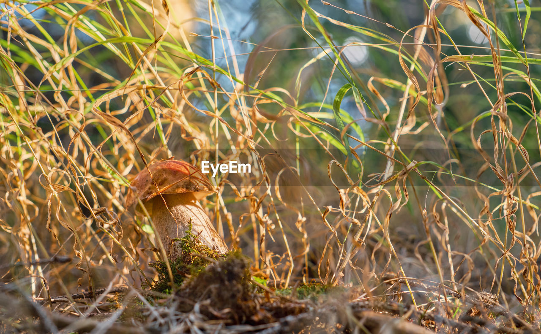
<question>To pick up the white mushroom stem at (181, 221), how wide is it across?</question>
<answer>About 6.5 centimetres.</answer>
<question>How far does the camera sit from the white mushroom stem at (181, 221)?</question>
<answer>About 41.3 centimetres.</answer>
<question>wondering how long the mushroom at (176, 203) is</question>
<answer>About 12.3 centimetres.</answer>
